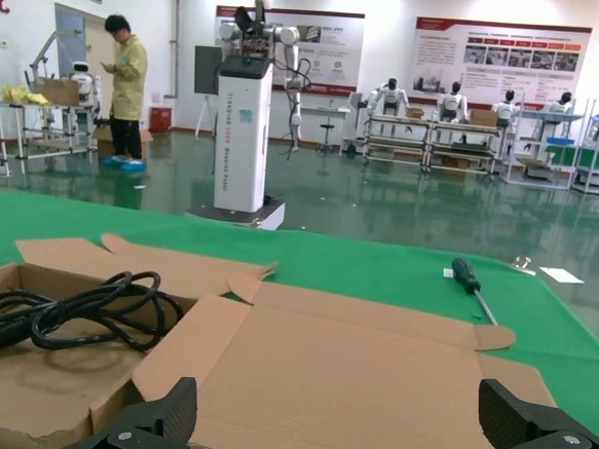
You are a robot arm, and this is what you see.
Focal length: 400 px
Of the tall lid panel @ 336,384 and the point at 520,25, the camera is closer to the tall lid panel @ 336,384.
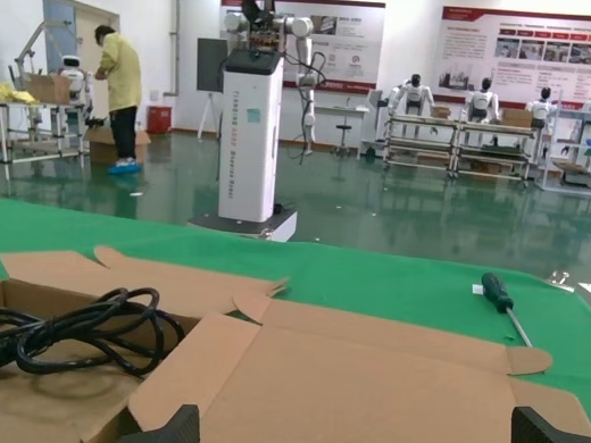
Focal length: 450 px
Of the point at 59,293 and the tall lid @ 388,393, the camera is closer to the tall lid @ 388,393.
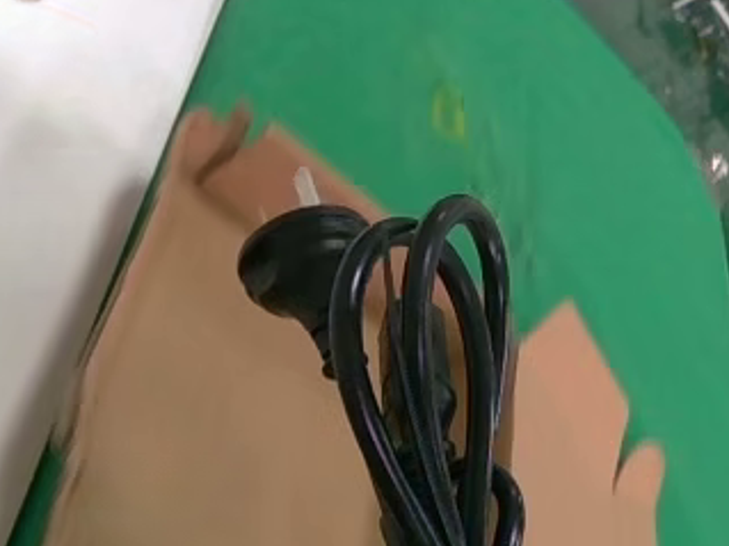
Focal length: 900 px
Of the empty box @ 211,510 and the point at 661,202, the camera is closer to the empty box @ 211,510.
